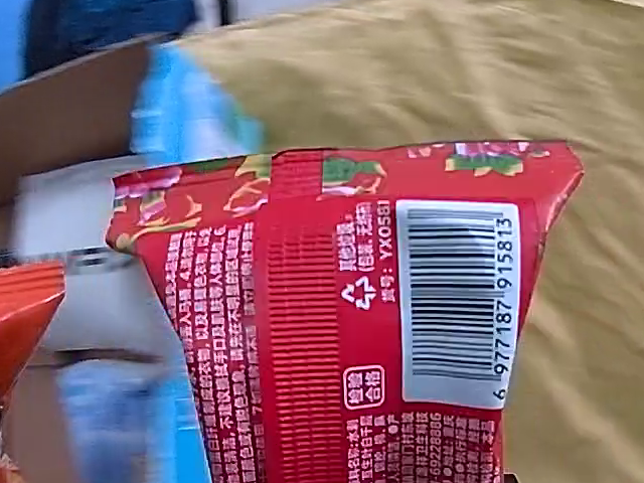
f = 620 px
> True or false: from the camera, it is false that the barcode at 459,249 is left of the red pack at 347,298?
A: true
B: false
A
> To check whether a tray fits between them, you run a ruler from the red pack at 347,298 toward the barcode at 459,249. Which way in the picture does it point, left or right?
A: left
B: right
B
